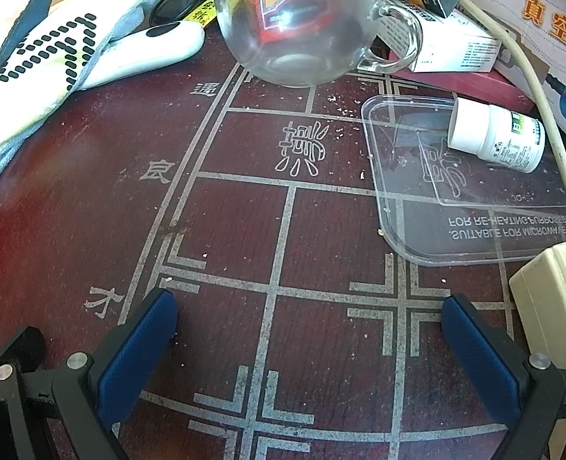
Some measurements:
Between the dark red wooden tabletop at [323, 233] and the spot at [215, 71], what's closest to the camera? the dark red wooden tabletop at [323, 233]
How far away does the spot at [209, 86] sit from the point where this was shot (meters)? 0.226 m
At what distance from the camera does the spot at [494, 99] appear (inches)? 8.4 in
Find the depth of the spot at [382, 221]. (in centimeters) 16.1 cm
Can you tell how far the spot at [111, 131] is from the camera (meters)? 0.206 m
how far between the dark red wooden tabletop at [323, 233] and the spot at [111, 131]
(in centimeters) 17.6 cm
